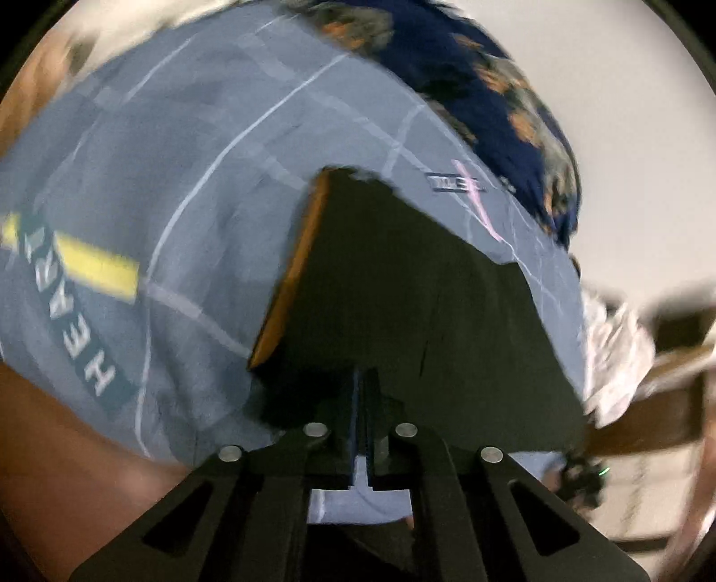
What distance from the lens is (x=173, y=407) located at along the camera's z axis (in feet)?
0.356

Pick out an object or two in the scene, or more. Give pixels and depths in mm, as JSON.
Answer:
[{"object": "black pants", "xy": [402, 291], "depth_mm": 188}, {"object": "blue-grey bedsheet", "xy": [178, 178], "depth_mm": 118}, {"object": "navy fleece blanket", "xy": [514, 90], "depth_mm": 319}]

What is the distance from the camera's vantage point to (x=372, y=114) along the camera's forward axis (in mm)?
256

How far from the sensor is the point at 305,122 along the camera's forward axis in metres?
0.202

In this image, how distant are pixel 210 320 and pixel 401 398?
0.131 meters

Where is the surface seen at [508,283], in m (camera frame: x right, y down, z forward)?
(0.181, -0.024, 0.301)

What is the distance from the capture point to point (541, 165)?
0.380 m

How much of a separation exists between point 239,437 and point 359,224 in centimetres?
14.3

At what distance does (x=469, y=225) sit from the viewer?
31.1 centimetres

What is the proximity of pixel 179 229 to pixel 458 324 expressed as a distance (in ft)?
0.699

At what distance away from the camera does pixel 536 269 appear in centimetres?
43.3

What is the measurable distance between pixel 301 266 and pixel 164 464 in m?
0.137

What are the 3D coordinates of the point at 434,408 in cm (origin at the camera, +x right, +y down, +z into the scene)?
(5.8, 8.1, 19.7)

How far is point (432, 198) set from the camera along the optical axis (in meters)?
0.279

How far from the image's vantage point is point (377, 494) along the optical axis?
15.8cm

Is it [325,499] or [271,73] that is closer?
[325,499]

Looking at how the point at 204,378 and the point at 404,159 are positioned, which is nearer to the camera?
the point at 204,378

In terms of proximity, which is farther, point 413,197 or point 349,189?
point 413,197
